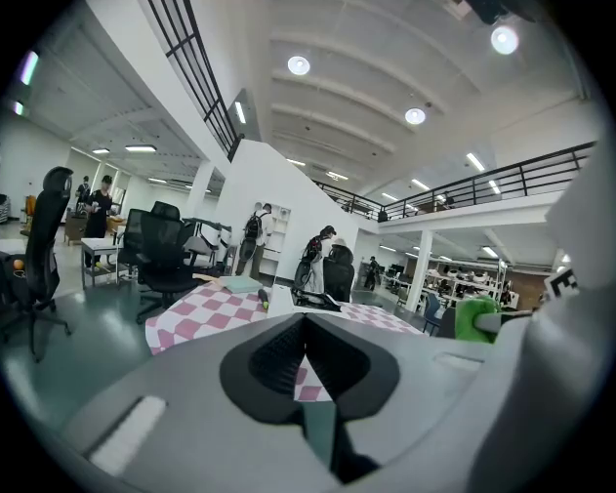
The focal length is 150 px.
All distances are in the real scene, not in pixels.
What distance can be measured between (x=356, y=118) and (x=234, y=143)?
172.59 inches

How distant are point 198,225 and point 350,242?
3653mm

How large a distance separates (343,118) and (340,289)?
20.140 feet

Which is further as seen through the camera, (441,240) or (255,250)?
(441,240)

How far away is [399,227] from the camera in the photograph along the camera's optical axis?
4659mm

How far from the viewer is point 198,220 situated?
2.165 meters

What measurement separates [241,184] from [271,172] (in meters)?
0.862

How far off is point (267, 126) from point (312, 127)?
1863 millimetres

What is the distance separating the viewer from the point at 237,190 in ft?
11.266

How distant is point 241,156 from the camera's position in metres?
3.439

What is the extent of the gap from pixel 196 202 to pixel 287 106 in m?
5.010

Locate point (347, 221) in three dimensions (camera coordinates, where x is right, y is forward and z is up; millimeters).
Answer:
(1102, 4036, 716)

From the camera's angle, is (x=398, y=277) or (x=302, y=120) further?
(x=398, y=277)

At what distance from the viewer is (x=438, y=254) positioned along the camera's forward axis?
4.823m

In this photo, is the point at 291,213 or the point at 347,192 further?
the point at 347,192

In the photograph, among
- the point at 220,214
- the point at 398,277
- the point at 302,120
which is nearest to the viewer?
the point at 220,214

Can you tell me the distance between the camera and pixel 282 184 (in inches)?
142.46

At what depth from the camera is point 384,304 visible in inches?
156.66

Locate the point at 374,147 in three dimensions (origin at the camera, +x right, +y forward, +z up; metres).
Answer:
(2.839, 5.231, 4.179)

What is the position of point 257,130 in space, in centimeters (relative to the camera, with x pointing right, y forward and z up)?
(-194.0, 457.9, 448.2)

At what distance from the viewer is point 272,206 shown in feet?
11.660

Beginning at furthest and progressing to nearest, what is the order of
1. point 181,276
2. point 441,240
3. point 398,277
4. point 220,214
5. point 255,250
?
point 398,277 > point 441,240 > point 220,214 > point 255,250 > point 181,276

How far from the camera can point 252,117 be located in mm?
3931
